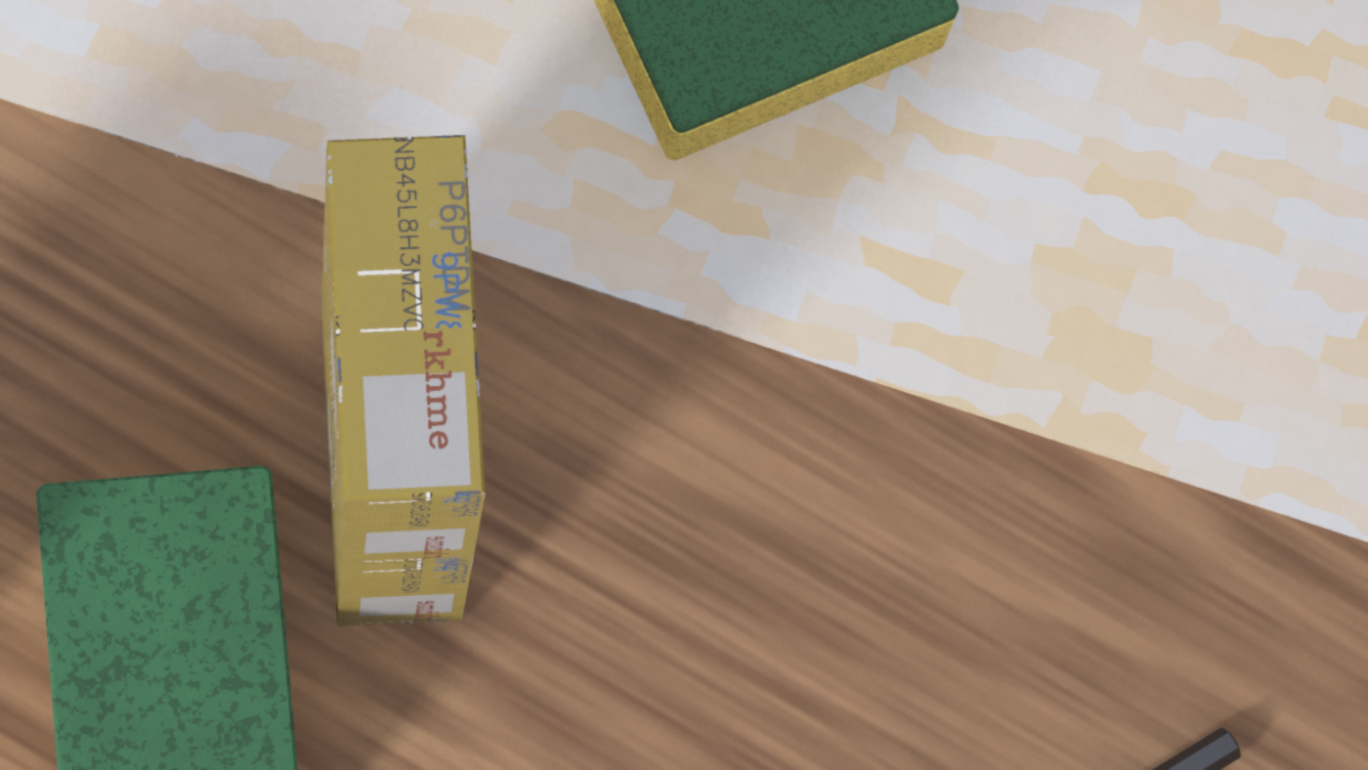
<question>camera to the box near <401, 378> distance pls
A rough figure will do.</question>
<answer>5 ft</answer>
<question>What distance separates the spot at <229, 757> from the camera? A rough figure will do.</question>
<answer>5 ft</answer>
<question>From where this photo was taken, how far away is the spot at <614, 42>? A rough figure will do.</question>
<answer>5 ft</answer>
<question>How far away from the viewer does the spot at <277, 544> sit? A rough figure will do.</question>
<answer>5 ft</answer>
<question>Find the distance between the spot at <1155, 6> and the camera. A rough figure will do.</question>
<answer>5 ft</answer>
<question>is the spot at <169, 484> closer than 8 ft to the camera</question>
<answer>yes</answer>
